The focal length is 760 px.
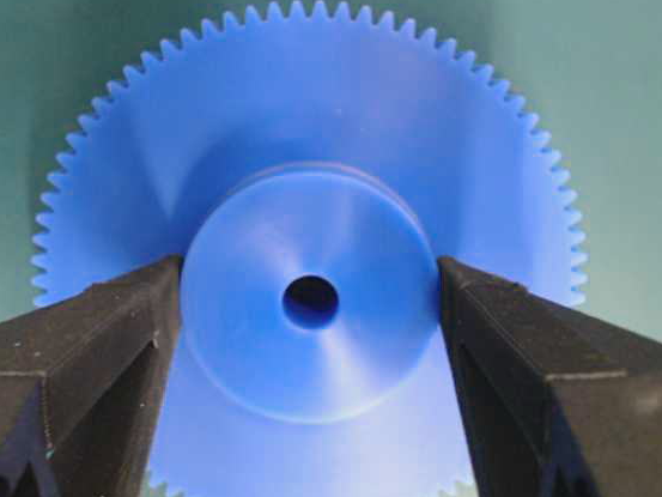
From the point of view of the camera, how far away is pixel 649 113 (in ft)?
0.625

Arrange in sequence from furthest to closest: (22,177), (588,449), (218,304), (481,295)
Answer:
(22,177) → (218,304) → (481,295) → (588,449)

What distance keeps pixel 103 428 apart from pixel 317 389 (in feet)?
0.165

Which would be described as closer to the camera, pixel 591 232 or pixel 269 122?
pixel 269 122

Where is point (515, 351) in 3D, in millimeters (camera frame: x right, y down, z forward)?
(27, 15, 113)

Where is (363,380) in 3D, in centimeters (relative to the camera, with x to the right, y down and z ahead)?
(0.7, 2.9, 16.7)

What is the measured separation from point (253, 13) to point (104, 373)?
8.5 cm

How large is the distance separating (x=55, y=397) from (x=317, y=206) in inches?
2.73

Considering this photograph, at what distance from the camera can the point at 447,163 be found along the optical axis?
6.71 inches

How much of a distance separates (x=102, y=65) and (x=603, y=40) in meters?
0.121

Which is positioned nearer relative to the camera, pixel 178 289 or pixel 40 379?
pixel 40 379

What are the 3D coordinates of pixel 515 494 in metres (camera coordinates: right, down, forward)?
(0.030, 0.040, 0.124)

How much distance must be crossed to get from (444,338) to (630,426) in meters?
0.074

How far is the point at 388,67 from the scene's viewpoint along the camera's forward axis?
0.545 feet

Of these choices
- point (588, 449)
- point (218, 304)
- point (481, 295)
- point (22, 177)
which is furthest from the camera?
point (22, 177)

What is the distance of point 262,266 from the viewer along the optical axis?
6.25 inches

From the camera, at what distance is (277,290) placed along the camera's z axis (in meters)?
0.160

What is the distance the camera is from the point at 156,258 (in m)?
0.172

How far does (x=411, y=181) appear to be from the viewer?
6.71 inches

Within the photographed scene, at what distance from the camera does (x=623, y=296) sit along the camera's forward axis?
200mm

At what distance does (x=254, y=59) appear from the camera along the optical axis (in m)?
0.165

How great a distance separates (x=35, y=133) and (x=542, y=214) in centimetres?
12.1

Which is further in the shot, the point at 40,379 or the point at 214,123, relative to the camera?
the point at 214,123
